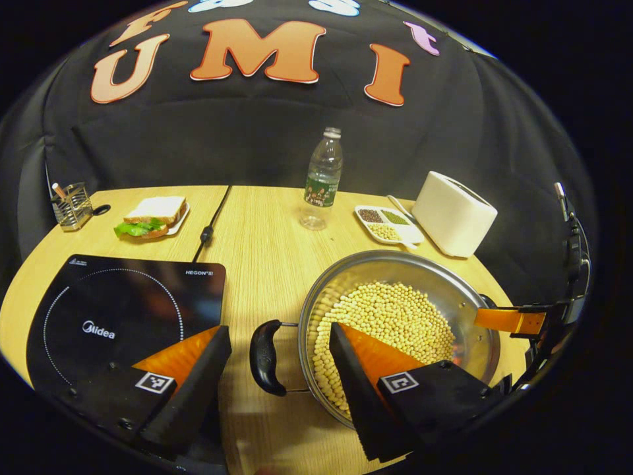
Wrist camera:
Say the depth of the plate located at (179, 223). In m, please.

0.347 meters

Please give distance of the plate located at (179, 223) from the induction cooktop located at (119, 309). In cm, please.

24.9 centimeters

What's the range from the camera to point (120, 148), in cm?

37.9 centimeters

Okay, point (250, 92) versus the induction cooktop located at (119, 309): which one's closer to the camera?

The induction cooktop located at (119, 309)

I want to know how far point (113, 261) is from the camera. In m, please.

0.189 meters

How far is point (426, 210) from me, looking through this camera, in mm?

523 millimeters

